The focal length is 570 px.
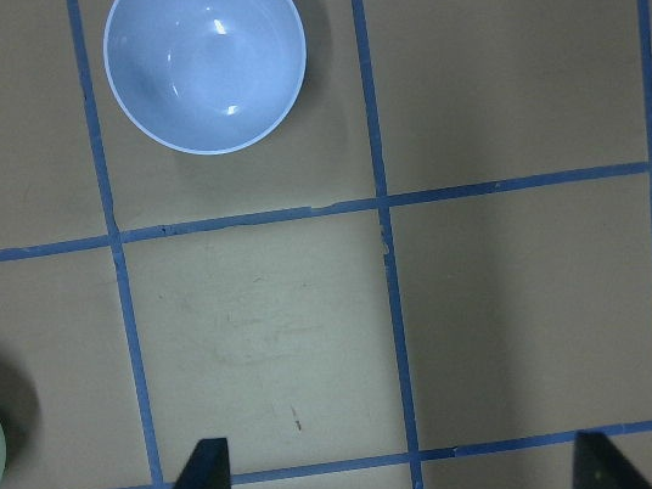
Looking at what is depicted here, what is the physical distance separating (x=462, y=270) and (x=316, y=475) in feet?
0.777

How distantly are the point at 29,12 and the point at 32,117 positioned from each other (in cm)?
8.7

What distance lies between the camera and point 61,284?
1.740 feet

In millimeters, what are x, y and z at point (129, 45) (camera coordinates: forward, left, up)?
(445, 150, 152)

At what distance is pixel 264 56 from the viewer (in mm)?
480

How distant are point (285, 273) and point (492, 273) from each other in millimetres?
186

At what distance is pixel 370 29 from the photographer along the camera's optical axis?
0.479m

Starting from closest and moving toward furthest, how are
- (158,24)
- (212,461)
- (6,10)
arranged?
(212,461) → (158,24) → (6,10)

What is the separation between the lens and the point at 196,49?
483 mm

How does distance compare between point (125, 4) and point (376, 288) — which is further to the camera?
point (376, 288)

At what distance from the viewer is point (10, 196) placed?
521 millimetres

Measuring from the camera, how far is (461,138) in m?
0.488

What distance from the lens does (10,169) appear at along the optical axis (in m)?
0.517

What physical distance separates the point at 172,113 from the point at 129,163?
0.225ft

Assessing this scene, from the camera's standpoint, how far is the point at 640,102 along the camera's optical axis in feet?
1.548

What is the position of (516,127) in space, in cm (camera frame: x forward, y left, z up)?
(48.3, -16.5, 10.2)

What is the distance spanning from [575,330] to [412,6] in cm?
32.2

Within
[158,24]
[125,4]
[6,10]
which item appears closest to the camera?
[125,4]

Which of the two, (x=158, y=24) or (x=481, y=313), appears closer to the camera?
(x=158, y=24)

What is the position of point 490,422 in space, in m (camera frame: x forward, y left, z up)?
(0.529, -0.155, -0.168)

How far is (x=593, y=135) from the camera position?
0.479 m

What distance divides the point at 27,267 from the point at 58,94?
15.7 cm

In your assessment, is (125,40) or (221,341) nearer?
(125,40)
